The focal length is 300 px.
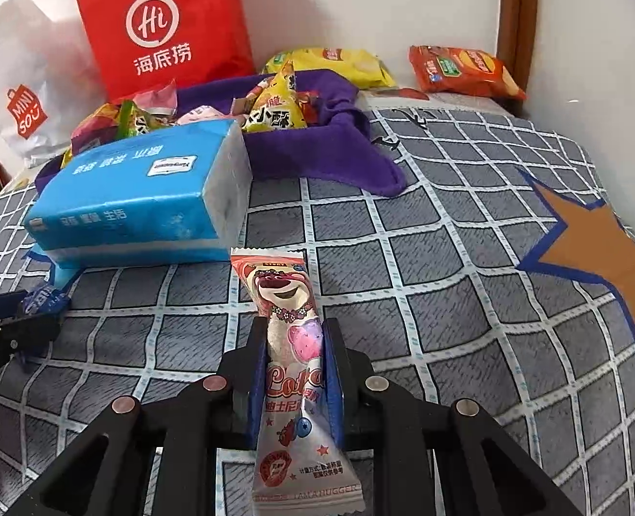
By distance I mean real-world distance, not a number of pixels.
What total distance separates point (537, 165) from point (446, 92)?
0.722 feet

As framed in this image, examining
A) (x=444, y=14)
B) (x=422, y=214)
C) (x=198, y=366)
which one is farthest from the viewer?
(x=444, y=14)

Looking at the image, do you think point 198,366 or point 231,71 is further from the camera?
point 231,71

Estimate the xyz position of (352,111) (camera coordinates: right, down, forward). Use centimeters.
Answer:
(3.0, -11.7, 21.9)

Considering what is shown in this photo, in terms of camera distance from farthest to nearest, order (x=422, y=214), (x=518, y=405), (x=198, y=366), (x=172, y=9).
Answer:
(x=172, y=9)
(x=422, y=214)
(x=198, y=366)
(x=518, y=405)

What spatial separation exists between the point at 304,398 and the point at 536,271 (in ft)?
0.487

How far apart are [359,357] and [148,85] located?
1.493 feet

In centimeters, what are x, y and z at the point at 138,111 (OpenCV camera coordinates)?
(-16.4, -13.5, 21.6)

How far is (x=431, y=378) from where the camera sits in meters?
0.114

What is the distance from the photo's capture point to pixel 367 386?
3.18 inches

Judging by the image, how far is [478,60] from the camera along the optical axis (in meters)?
0.359

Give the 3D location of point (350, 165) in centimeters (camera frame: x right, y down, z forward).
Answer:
(2.4, -6.5, 20.3)

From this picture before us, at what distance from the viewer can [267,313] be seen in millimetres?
117

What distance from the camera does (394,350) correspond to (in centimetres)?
12.7

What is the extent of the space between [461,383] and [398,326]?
0.041 metres

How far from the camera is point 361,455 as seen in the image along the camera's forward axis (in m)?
0.097

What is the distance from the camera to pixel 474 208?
7.26 inches

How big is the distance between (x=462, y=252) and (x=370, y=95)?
0.277 metres

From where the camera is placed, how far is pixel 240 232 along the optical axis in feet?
0.586

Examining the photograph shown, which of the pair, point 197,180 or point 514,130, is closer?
point 197,180

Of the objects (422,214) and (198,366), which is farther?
(422,214)

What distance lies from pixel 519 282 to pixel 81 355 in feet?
0.822

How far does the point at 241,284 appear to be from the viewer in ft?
0.510
